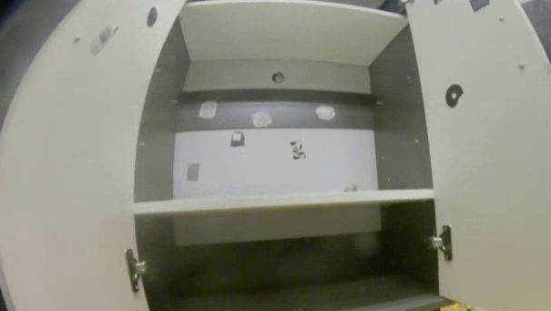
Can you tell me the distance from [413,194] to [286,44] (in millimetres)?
496

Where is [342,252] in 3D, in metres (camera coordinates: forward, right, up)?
(0.578, 0.139, -0.235)

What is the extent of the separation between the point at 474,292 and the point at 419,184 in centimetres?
23.4

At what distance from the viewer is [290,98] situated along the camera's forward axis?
699 millimetres

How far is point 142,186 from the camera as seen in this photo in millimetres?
425

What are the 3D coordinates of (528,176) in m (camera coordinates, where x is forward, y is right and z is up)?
(0.212, 0.250, -0.011)

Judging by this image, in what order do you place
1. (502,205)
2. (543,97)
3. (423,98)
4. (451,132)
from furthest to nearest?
(423,98) → (451,132) → (502,205) → (543,97)

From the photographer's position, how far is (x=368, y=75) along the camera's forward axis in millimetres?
738

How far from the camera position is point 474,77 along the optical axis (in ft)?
1.008

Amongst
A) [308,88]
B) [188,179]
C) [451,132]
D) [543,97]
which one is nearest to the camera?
[543,97]

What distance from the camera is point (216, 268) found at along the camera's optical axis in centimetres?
55.9

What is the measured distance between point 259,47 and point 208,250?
1.716 ft

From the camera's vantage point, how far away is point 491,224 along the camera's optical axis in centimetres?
25.9

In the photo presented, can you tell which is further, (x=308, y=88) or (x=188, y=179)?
(x=308, y=88)

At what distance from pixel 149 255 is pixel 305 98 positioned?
51.3cm

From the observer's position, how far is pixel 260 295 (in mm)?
485

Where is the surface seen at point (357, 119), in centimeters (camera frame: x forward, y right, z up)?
(69.8, 19.6, 10.3)

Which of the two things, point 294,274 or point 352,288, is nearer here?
point 352,288

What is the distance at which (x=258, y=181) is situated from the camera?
0.634 metres

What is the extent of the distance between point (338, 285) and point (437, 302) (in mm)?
216

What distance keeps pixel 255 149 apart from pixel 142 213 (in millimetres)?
342

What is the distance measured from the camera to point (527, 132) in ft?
0.711

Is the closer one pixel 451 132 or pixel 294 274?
pixel 451 132
